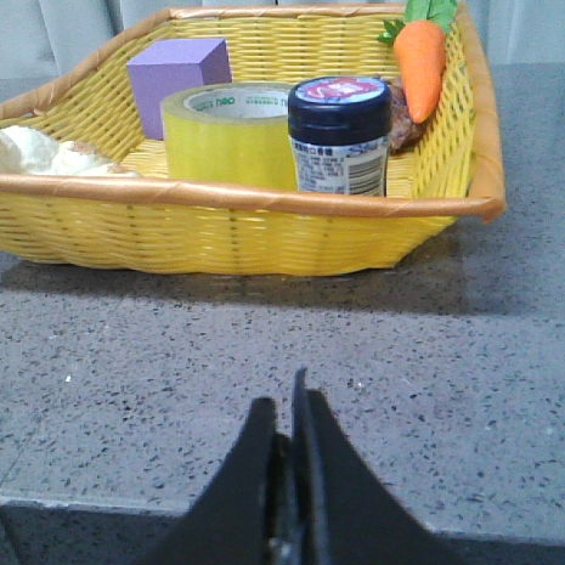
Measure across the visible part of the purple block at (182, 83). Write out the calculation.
Physical span ≈ 8.0 cm
Edge pixels: (134, 95), (230, 73)
Span in pixels = √((230 − 134)² + (95 − 73)²) = 98 px
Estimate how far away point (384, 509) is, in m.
0.075
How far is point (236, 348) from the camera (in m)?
0.254
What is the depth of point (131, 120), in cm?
47.9
